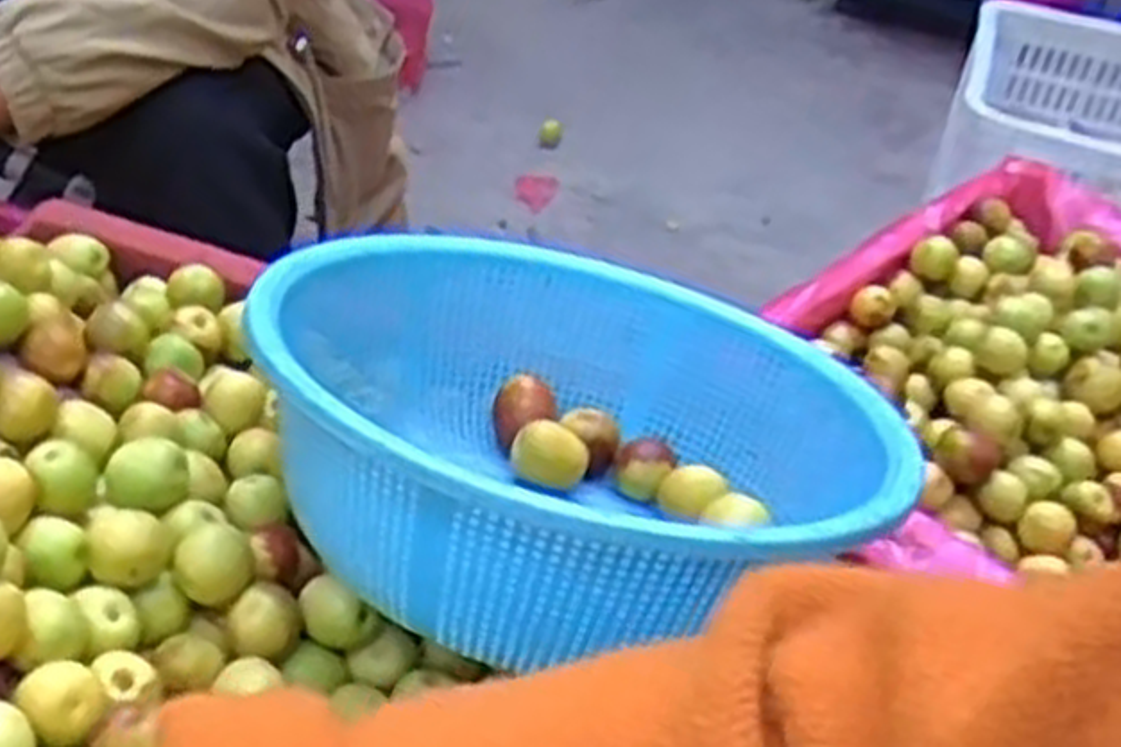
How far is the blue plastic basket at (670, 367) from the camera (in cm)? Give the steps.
Opposite edges: (283, 457), (925, 462)
Physical size ≈ 26.8 cm
Apparent size = √((925 − 283)² + (462 − 457)²) = 642 px
Focal length ≈ 1390 px
Depth = focal length × physical size / apparent size = 1390 × 26.8 / 642 = 58.0 cm
